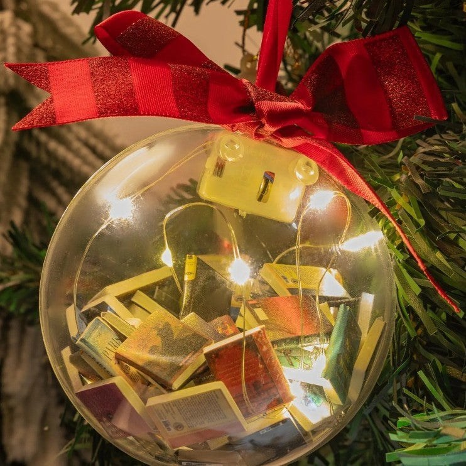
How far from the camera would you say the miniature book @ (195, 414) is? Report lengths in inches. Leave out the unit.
9.0
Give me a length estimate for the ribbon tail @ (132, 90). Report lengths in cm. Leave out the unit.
6.7
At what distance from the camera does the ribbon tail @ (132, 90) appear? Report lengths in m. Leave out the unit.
0.230
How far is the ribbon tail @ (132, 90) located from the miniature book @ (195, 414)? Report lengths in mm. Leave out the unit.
91
